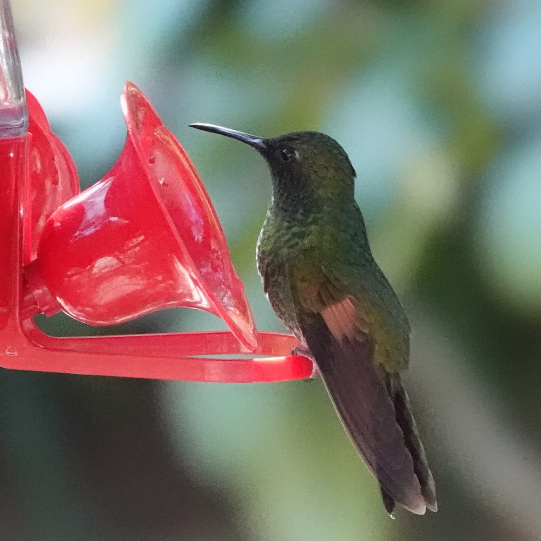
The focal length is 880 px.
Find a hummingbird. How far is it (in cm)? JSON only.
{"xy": [341, 304], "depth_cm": 18.5}
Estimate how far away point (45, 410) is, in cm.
22.8
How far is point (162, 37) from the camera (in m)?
0.220
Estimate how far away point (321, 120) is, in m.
0.222
